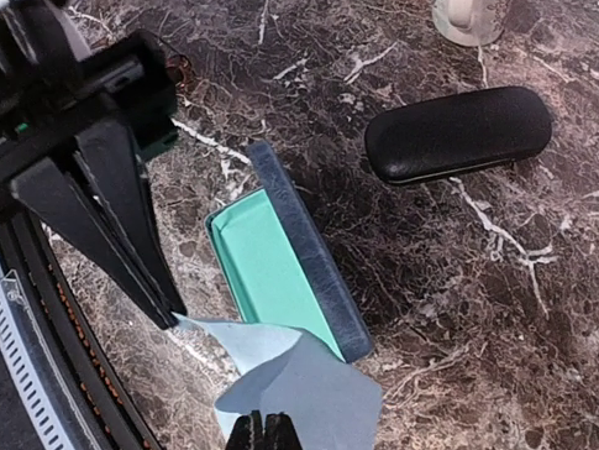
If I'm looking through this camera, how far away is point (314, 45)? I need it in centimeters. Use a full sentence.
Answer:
Looking through the camera, point (314, 45) is about 41.0 centimeters away.
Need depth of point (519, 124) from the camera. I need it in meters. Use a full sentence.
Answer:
Point (519, 124) sits 0.302 meters from the camera.
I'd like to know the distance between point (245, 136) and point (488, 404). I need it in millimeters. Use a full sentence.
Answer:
Taking depth into account, point (245, 136) and point (488, 404) are 314 millimeters apart.
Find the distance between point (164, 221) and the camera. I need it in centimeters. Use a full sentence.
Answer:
The z-distance from the camera to point (164, 221) is 38.5 centimeters.
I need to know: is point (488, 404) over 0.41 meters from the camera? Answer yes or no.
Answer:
No.
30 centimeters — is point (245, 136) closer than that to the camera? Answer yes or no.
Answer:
No.
